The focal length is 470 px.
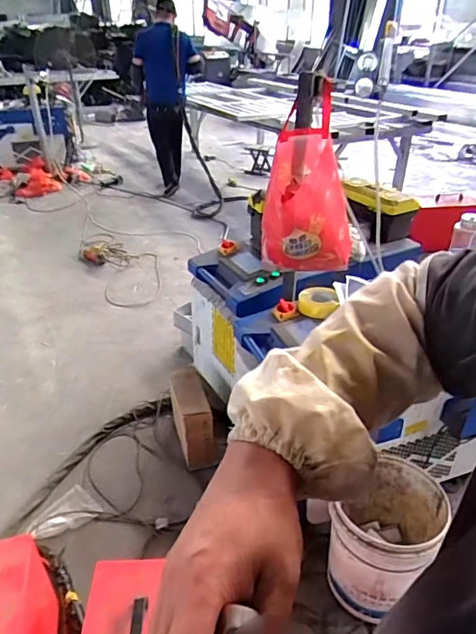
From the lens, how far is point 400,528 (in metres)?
1.467

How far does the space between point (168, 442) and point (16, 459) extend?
618 millimetres

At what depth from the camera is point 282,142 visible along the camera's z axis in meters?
1.261

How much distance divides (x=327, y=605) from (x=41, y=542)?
939 mm

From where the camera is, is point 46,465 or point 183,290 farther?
point 183,290

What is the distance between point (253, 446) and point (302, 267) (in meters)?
1.096

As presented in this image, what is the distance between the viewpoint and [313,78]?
117.9 cm

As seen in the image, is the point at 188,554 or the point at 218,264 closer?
the point at 188,554

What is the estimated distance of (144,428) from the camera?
78.03 inches

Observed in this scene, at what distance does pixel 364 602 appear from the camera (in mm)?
1312

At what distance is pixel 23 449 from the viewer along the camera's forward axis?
1952mm

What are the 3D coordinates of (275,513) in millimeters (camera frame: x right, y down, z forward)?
(23, 118, 284)

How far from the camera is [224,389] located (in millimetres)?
1916

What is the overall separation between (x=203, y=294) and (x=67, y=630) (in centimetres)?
116.5

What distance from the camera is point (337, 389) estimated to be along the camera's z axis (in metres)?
0.350

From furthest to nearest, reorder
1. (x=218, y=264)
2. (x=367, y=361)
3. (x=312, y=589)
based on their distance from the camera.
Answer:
(x=218, y=264)
(x=312, y=589)
(x=367, y=361)

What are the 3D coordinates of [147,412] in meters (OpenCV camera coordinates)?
(-0.392, 0.416, 2.058)

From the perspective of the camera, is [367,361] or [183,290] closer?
[367,361]

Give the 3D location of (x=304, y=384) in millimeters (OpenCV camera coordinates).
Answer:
(46, 47, 328)

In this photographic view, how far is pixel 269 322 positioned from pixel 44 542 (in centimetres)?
104.7

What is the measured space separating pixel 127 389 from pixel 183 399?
59.9cm

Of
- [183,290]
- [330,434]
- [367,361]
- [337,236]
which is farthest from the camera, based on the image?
[183,290]

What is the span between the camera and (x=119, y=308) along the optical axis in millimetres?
2732
